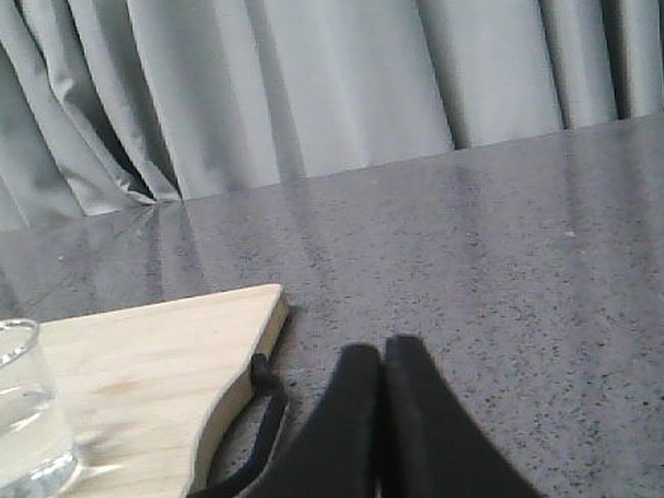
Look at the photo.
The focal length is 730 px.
1. Where in the image do you see the black strap handle, and how far from the camera (in centimetres)?
(235, 458), 32.5cm
2. How far would I have to move to get from the spot at pixel (642, 416) to the spot at pixel (50, 285) in a straight line? Tell me briefly.
From the spot at pixel (642, 416) to the spot at pixel (50, 285) it is 48.7cm.
3. What's the spatial distance between the spot at pixel (580, 280) and the spot at pixel (419, 157)? Tell me briefly.
Between the spot at pixel (580, 280) and the spot at pixel (419, 157), the distance is 36.5cm.
